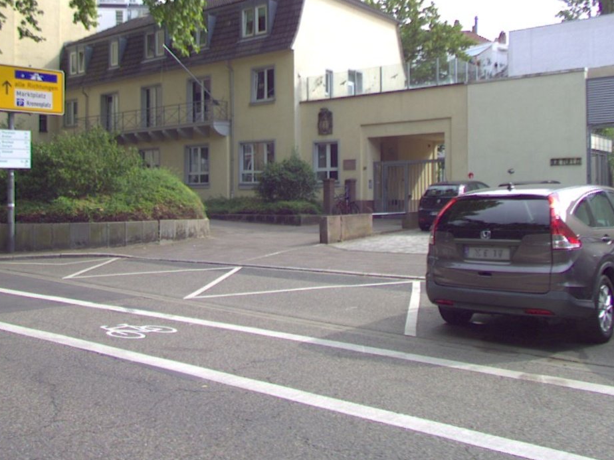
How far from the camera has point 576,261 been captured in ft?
21.9

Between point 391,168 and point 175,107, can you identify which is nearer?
point 391,168

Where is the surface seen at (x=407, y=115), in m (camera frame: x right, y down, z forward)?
(3.81, -4.33, 25.80)

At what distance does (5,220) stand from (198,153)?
578 inches

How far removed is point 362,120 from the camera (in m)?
26.9

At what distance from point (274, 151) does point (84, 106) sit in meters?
14.6

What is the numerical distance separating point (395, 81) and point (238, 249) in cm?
2079

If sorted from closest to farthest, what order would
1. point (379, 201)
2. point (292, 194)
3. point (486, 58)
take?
point (292, 194)
point (379, 201)
point (486, 58)

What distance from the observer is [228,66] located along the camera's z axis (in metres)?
30.5

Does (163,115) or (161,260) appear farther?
(163,115)

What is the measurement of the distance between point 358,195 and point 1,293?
58.7 feet

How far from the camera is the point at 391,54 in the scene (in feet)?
116

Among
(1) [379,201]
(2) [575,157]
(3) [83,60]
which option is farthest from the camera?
(3) [83,60]

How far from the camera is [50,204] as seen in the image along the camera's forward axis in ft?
61.9

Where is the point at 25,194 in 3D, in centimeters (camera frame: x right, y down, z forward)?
(-826, -100, 1878)

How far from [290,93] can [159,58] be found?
9106mm

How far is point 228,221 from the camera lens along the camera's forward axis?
86.4 ft

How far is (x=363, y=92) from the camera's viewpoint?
109ft

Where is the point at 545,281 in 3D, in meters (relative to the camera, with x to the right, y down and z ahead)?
(2.31, 0.48, 6.77)

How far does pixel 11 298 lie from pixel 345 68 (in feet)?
78.4

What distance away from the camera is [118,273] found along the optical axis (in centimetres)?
1426

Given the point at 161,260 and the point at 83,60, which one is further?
the point at 83,60

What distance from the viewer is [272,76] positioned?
1252 inches
